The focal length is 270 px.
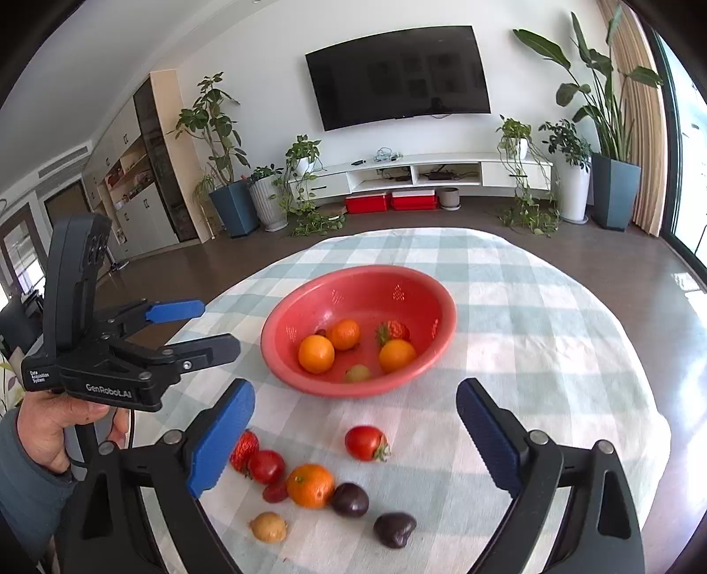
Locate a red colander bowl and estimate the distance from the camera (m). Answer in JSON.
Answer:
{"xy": [283, 362], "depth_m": 0.229}

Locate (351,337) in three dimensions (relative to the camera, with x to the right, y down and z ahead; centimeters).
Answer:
(-0.3, 3.3, 28.5)

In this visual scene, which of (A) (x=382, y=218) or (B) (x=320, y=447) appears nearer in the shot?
(B) (x=320, y=447)

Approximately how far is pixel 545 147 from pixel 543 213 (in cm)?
62.6

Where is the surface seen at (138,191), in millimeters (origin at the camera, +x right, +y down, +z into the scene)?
(-2985, -1584, 2591)

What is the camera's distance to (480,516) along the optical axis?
13.2 centimetres

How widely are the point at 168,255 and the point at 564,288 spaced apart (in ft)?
12.28

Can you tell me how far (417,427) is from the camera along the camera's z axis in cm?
20.9

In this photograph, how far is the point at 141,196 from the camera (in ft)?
8.42

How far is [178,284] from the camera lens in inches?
76.63

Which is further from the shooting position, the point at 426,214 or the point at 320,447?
the point at 426,214

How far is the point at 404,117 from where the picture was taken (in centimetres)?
160.3

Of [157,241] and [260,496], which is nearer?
[260,496]

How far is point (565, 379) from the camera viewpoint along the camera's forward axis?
199 millimetres

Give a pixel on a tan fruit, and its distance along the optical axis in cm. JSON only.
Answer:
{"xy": [268, 526], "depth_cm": 13.8}

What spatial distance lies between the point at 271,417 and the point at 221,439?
19.4 cm

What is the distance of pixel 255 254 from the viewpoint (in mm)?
2004

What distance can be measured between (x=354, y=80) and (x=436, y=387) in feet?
7.05

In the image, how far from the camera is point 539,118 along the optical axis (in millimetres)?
1285
